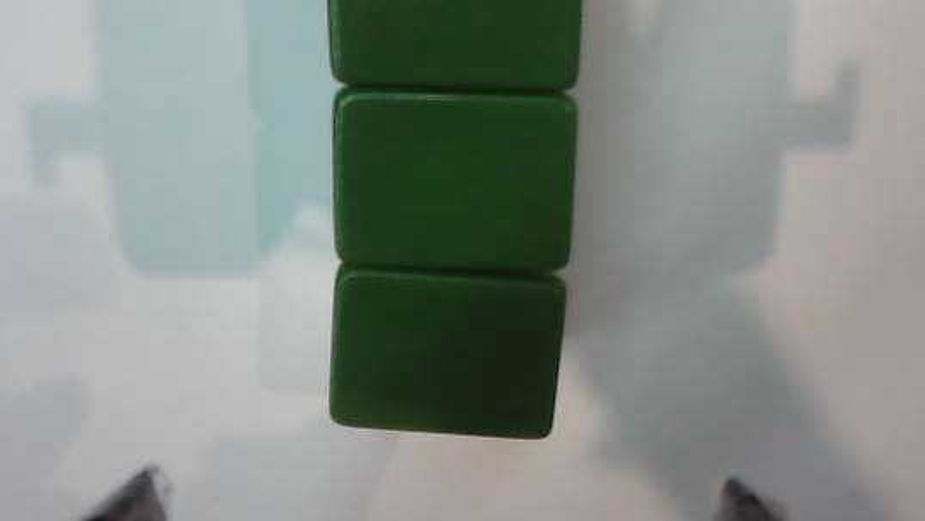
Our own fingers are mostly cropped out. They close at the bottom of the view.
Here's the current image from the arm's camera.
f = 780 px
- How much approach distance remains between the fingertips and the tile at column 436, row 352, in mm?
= 52
